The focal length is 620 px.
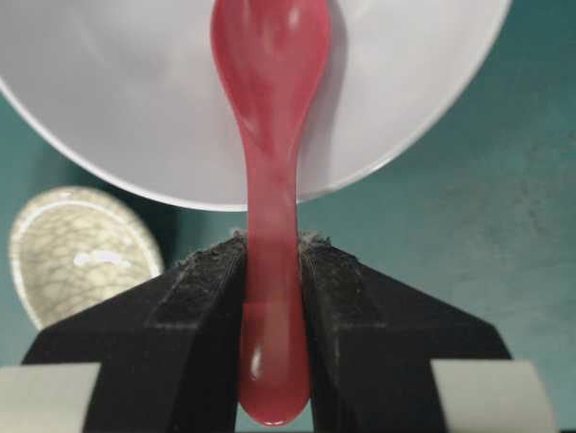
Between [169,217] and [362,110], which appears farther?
[169,217]

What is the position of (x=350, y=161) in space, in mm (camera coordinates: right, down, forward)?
(18, -16, 179)

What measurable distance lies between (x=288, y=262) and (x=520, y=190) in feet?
0.414

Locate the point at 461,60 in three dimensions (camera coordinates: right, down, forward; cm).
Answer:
(4.6, -4.1, 16.5)

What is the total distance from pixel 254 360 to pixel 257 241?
0.098 ft

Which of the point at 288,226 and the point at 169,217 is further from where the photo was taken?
the point at 169,217

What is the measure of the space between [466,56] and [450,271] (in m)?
0.115

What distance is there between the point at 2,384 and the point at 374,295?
2.27 inches

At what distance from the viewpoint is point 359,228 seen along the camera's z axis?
0.254 metres

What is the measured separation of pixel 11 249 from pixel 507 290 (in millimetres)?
203

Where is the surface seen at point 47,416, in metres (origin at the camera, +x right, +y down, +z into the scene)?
(-0.028, 0.023, 0.071)

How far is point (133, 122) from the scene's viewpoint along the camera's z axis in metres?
0.197

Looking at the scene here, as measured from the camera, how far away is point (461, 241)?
25.1 centimetres

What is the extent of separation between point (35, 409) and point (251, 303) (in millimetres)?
81

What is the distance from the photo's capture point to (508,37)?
0.722 feet

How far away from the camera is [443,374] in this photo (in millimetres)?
78

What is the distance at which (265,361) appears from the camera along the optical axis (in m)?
0.144

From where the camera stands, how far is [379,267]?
0.849 ft

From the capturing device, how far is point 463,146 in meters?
0.237

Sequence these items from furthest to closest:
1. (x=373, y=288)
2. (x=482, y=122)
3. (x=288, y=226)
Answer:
(x=482, y=122) → (x=288, y=226) → (x=373, y=288)

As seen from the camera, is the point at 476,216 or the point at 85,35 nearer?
the point at 85,35

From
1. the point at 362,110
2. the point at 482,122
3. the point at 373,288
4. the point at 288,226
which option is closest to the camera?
the point at 373,288

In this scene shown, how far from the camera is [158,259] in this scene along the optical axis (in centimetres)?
24.6
